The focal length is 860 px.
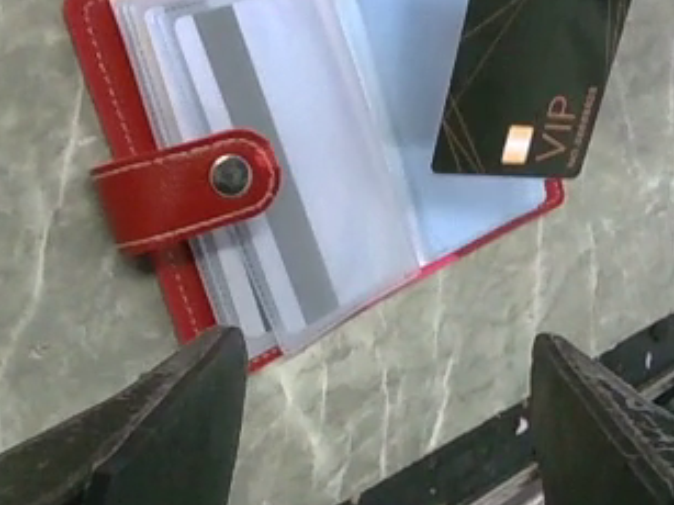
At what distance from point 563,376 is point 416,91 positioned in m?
0.16

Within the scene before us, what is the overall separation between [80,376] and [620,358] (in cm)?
23.4

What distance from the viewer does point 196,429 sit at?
0.386 ft

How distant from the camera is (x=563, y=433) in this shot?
12.3 centimetres

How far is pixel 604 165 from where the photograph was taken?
0.34 m

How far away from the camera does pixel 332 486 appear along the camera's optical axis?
0.25 meters

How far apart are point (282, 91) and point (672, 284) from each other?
0.745ft

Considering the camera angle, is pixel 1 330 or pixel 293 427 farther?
pixel 293 427

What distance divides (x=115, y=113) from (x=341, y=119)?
6.4 centimetres

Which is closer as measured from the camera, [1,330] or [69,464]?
[69,464]

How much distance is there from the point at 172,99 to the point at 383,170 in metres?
0.07

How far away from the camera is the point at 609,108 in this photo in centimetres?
34.9

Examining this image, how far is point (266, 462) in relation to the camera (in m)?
0.24

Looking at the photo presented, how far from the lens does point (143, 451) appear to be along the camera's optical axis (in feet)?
0.32

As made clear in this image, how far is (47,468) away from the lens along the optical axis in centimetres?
8.9

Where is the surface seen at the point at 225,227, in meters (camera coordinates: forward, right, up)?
(0.218, -0.028, 0.006)

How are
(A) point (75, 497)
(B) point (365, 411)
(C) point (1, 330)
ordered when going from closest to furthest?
(A) point (75, 497), (C) point (1, 330), (B) point (365, 411)

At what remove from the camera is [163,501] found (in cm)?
10.3

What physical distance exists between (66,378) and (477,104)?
125 millimetres

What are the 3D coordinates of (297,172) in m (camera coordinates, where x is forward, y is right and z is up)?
(0.232, -0.010, 0.021)

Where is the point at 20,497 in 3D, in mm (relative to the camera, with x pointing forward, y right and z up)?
(81, -29, -23)

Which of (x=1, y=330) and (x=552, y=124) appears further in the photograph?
(x=552, y=124)

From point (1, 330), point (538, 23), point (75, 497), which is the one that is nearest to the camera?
point (75, 497)
